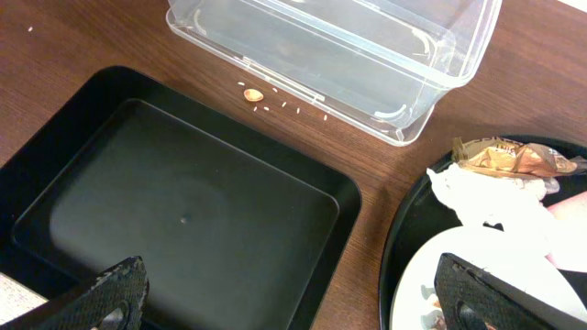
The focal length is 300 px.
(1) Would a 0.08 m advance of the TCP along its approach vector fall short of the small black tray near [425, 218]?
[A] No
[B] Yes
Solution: [B]
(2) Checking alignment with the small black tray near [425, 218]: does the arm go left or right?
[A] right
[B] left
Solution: [A]
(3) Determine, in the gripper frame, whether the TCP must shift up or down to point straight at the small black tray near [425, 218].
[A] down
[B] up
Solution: [A]
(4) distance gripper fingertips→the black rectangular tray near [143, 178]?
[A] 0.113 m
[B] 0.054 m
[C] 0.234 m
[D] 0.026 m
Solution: [C]
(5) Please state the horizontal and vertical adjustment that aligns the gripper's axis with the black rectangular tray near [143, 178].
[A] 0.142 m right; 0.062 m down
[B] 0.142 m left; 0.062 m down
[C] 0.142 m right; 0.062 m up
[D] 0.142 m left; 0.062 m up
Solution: [B]
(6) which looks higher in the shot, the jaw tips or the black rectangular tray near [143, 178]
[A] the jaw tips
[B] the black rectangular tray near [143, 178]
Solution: [B]
